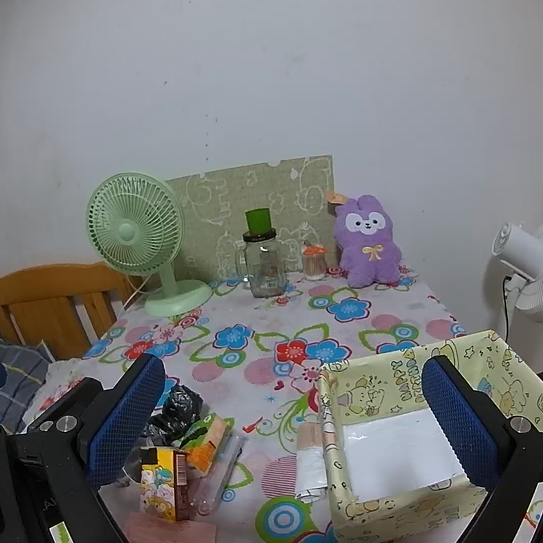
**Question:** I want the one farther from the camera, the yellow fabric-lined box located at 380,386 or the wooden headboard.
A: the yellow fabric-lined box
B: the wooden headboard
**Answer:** B: the wooden headboard

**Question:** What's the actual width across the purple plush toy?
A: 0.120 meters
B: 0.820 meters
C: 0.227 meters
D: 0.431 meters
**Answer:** A: 0.120 meters

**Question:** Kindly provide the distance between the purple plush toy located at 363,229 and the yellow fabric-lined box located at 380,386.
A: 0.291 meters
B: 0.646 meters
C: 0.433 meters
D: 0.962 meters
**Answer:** C: 0.433 meters

